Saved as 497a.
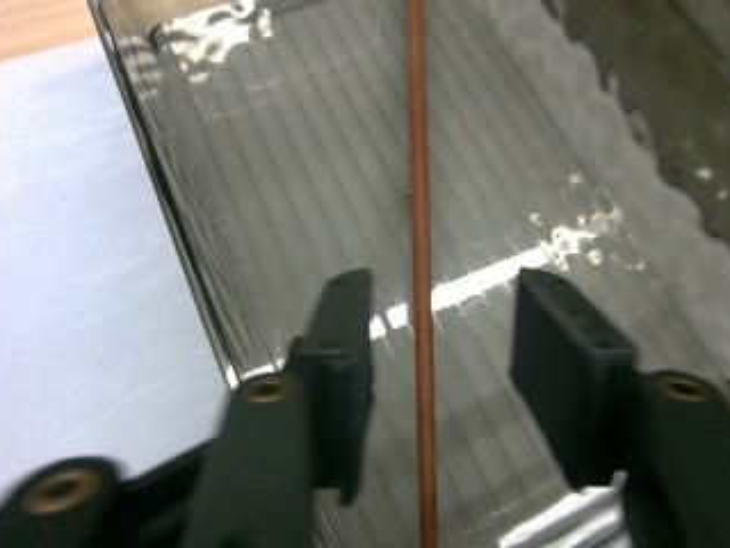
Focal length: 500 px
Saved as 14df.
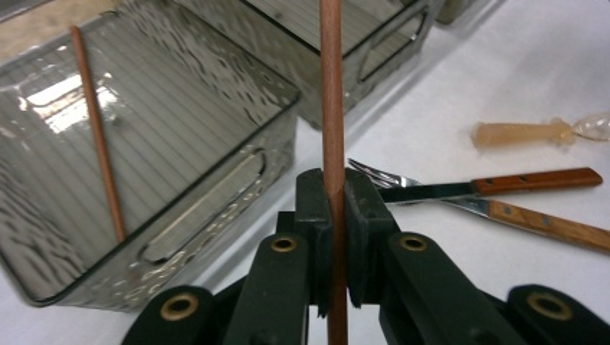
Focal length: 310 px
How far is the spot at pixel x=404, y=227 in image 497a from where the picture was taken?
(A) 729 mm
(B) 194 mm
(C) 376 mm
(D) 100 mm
(B) 194 mm
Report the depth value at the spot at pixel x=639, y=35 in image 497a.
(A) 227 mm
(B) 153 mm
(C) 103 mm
(B) 153 mm
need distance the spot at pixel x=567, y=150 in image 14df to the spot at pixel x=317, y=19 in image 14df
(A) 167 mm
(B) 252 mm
(B) 252 mm
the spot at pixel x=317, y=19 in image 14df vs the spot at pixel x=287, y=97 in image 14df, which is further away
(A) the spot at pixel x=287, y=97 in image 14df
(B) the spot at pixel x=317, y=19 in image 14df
(B) the spot at pixel x=317, y=19 in image 14df
